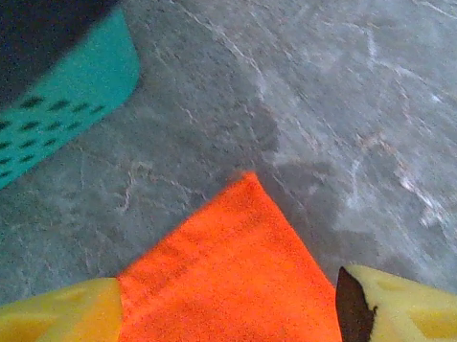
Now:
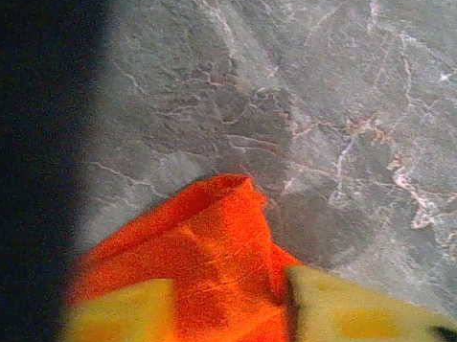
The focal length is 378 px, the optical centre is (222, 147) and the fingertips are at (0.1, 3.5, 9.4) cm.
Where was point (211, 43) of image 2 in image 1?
[247, 83]
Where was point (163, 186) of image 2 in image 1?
[211, 193]
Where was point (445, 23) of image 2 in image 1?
[432, 57]
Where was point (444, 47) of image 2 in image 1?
[433, 75]
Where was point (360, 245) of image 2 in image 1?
[378, 242]
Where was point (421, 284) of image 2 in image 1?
[435, 276]
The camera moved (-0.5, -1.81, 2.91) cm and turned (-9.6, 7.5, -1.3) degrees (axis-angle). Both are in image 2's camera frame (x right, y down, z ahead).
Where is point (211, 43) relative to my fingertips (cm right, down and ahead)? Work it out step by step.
Same point in image 1: (247, 83)
Lens distortion: small
With the camera's turn undone = (247, 83) rotated by (9.6, -7.5, 1.3) degrees = (200, 15)
Disparity in y = 15 - 43 = -28 px
Pixels from centre = 15 - 147 = -132 px
Depth = (focal length * move down - pixels from centre * move ahead) / disparity = (378 * (-1.81) - (-132) * 2.91) / (-28) = (-684.18 - (-384.12)) / (-28) = -300.06 / (-28) = 10.7 cm
Right of the camera = (x - centre x) * depth / focal length = (211 - 222) * 10.7 / 378 = -0.3 cm
Down from the camera = (y - centre y) * depth / focal length = (43 - 147) * 10.7 / 378 = -2.9 cm
From the fingertips = (right, down, depth) - fingertips = (-0.3, -2.9, 10.7) - (0.1, 3.5, 9.4) = (-0.4, -6.4, 1.3) cm
Between the fingers? no
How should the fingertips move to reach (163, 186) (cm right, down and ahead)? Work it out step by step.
Same point in image 1: (211, 193)
Lens distortion: small
With the camera's turn undone = (211, 193) rotated by (9.6, -7.5, 1.3) degrees = (161, 129)
Disparity in y = 129 - 186 = -57 px
Pixels from centre = 129 - 147 = -18 px
Depth = (focal length * move down - pixels from centre * move ahead) / disparity = (378 * (-1.81) - (-18) * 2.91) / (-57) = (-684.18 - (-52.38)) / (-57) = -631.8 / (-57) = 11.1 cm
Right of the camera = (x - centre x) * depth / focal length = (163 - 222) * 11.1 / 378 = -1.7 cm
Down from the camera = (y - centre y) * depth / focal length = (186 - 147) * 11.1 / 378 = 1.1 cm
From the fingertips = (right, down, depth) - fingertips = (-1.7, 1.1, 11.1) - (0.1, 3.5, 9.4) = (-1.8, -2.4, 1.7) cm
Between the fingers? no
